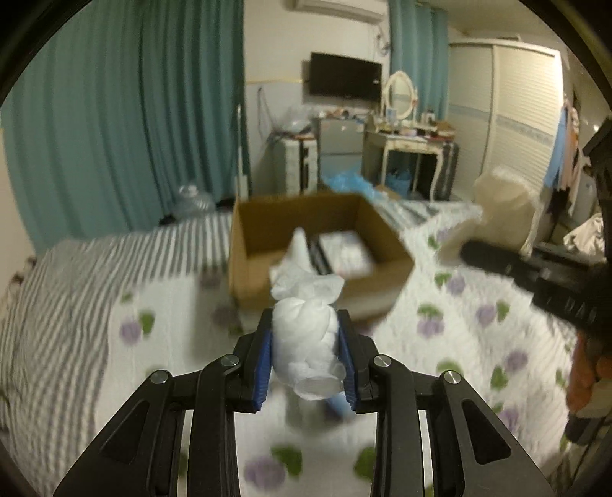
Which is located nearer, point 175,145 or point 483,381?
point 483,381

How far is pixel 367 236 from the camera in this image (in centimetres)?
38.3

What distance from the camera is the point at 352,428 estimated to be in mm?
207

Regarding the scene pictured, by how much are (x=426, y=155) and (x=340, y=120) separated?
1.140 m

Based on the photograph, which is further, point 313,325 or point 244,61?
point 244,61

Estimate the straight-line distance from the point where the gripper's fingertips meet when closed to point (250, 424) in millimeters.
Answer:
188

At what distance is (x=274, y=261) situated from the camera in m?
0.413

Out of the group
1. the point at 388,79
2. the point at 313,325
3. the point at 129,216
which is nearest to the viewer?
the point at 313,325

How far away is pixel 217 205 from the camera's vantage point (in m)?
2.138

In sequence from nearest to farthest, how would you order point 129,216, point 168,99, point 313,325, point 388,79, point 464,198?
point 313,325 → point 129,216 → point 168,99 → point 388,79 → point 464,198

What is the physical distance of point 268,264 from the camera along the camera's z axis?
40.6cm

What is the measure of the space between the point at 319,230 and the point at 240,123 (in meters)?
1.856

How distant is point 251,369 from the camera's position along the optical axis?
0.080m

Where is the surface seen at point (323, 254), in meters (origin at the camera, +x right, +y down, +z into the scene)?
(0.029, -0.004, 0.352)

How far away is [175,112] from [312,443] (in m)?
2.270

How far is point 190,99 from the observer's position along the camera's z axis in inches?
59.86

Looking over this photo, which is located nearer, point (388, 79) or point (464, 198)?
point (388, 79)

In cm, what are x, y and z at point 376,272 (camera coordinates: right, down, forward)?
(8.3, 1.8, 26.3)

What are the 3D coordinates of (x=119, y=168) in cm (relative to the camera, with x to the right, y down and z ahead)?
(-119.4, -57.7, 110.4)

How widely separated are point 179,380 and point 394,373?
3.13 inches

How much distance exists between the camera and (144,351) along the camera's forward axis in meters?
0.263

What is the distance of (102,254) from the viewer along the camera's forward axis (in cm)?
42.3

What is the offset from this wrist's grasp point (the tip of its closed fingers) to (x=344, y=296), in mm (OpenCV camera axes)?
(48, 11, 144)

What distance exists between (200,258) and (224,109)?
1.887 m

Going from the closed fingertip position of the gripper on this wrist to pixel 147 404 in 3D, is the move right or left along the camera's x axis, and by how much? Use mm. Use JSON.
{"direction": "left", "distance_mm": 53}

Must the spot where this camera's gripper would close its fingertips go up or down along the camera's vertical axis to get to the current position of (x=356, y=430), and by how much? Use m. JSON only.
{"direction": "down", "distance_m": 0.155}

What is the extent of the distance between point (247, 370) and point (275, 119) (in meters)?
2.153
